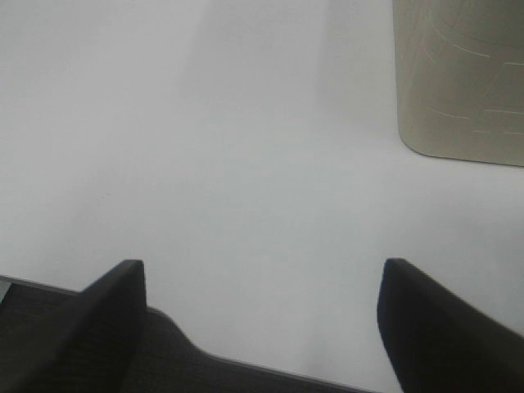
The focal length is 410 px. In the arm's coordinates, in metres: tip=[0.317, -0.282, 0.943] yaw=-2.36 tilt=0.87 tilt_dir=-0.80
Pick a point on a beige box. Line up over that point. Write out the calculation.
Beige box: pixel (458, 74)
Where the gripper would land: (252, 361)
Error right in the image ≈ 0.154 m
Error up in the image ≈ 0.192 m
Image right, in the arm's axes = (cos(yaw), sin(yaw)) = (cos(-2.36), sin(-2.36)) = (-0.710, -0.704)
Image up, in the arm's axes = (-sin(yaw), cos(yaw)) = (0.704, -0.710)
Move = error right * image right + error up * image up = 0.154 * (-0.710, -0.704) + 0.192 * (0.704, -0.710) = (0.026, -0.245) m
Goal = tip + move = (0.317, -0.282) + (0.026, -0.245) = (0.343, -0.527) m
Distance to move = sqrt(0.026^2 + (-0.245)^2) = 0.246 m
Lined up before the move (within 0.02 m)? 0.246 >= 0.02, so no
